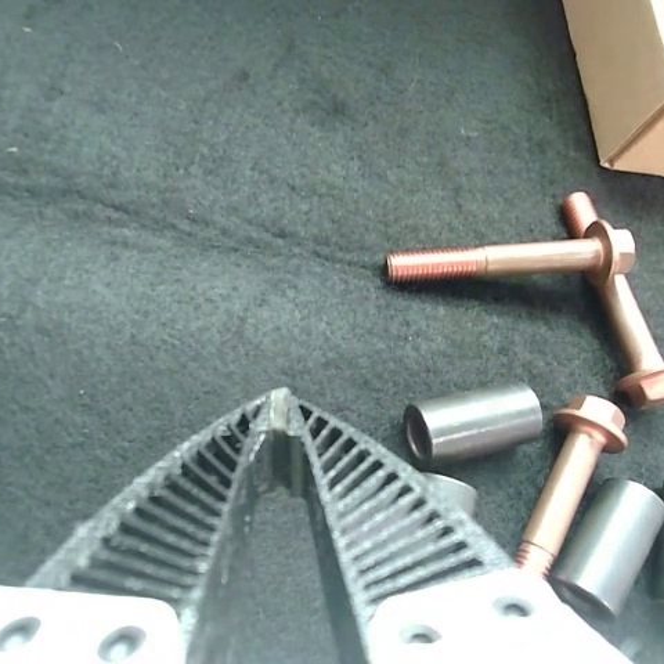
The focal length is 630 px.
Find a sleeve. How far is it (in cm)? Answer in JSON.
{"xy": [473, 421], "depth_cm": 16.4}
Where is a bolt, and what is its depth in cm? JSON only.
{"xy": [572, 469], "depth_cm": 17.1}
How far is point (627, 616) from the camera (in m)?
0.172
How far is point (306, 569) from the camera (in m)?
0.155
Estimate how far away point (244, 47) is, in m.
0.203
